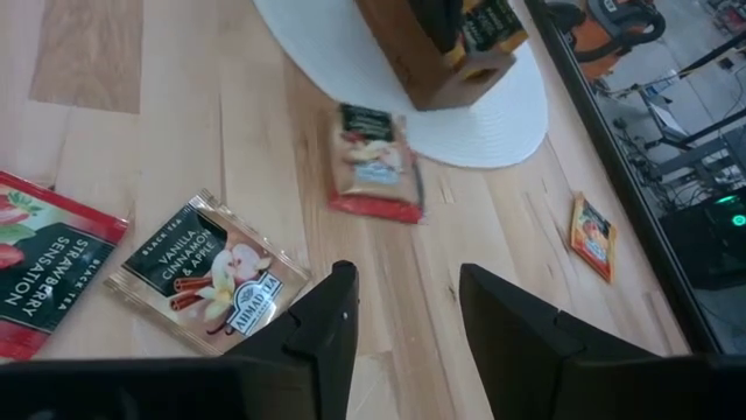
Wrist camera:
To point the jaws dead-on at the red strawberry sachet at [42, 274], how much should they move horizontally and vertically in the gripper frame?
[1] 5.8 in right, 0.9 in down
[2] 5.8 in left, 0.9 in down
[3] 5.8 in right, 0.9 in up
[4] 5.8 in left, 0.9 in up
2
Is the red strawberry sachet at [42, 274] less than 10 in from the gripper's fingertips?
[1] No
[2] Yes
2
